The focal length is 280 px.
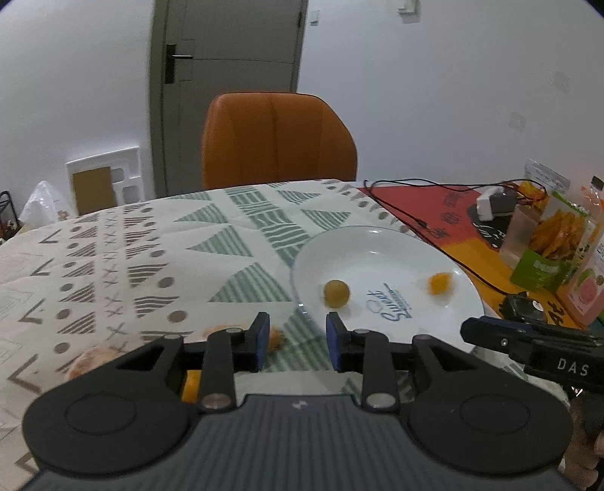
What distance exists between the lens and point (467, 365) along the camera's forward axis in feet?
0.229

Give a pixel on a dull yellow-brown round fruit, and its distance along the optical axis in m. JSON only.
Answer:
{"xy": [337, 294], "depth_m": 0.268}

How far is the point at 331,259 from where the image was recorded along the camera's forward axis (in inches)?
12.19

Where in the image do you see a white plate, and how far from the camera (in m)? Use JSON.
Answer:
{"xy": [378, 253], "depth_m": 0.336}

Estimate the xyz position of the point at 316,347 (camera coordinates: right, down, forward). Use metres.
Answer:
(0.015, 0.083, 0.234)

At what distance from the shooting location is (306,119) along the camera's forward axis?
29.77 inches

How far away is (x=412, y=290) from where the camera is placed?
307 millimetres

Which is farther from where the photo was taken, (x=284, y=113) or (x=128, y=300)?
(x=284, y=113)

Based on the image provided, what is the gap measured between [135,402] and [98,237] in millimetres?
371

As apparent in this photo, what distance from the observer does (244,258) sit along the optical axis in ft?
1.055

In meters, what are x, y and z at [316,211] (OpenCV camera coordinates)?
(0.026, -0.064, 0.437)

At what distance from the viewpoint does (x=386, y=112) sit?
1.008m

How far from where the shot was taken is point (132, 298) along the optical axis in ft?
0.811

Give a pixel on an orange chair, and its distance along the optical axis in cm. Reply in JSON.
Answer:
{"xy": [278, 140], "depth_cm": 75.0}

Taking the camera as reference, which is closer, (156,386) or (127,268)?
(156,386)

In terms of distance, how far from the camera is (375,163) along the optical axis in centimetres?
114.9

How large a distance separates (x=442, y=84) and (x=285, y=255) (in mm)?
861

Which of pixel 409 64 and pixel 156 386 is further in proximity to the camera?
pixel 409 64

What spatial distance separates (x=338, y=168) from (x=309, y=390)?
713 millimetres

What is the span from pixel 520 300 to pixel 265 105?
2.418 ft

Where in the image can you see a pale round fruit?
(91,363)

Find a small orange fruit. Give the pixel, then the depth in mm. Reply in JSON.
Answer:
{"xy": [440, 283], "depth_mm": 289}

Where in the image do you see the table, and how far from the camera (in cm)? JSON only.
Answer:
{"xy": [151, 264], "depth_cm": 28.6}
